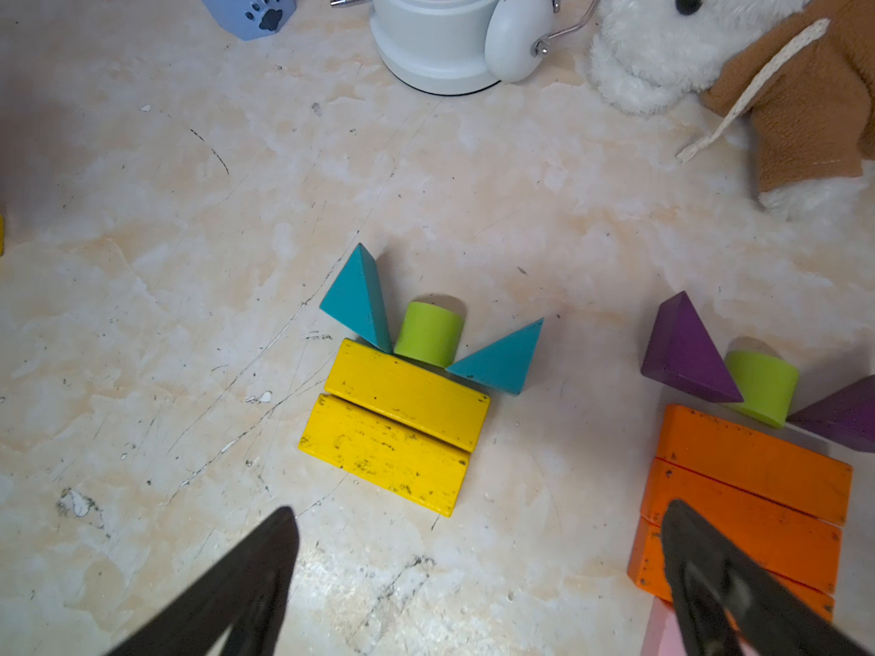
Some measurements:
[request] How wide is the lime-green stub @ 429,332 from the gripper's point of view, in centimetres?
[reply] It's about 3.4cm across.
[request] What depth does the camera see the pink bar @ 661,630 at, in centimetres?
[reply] Maybe 17.8cm.
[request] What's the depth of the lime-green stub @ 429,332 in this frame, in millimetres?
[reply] Close to 207mm.
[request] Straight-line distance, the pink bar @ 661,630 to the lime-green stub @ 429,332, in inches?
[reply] Roughly 7.1in in a straight line.
